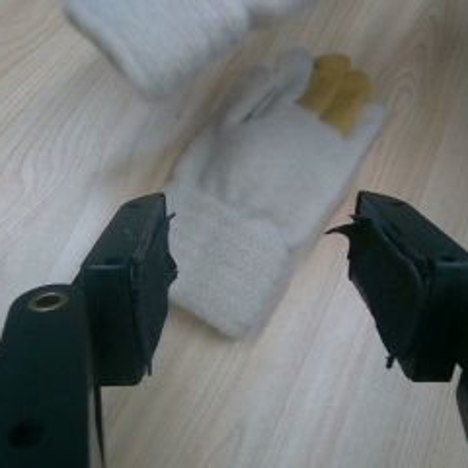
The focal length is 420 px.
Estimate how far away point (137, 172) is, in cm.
23.2
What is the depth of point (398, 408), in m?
0.20
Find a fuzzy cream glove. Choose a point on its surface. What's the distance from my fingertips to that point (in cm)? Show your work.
Where the fingertips would meet: at (252, 215), depth ~ 10.8 cm
Fuzzy cream glove: at (260, 178), depth ~ 24.2 cm
Forward = object depth - fingertip depth = 24.2 - 10.8 = 13.4 cm
Right of the fingertips ~ 1.0 cm
Down from the fingertips ~ -2.7 cm
Distance = sqrt(forward**2 + right**2 + down**2) = sqrt(13.4**2 + 1.0**2 + (-2.7)**2) = 13.7 cm
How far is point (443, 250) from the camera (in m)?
0.08
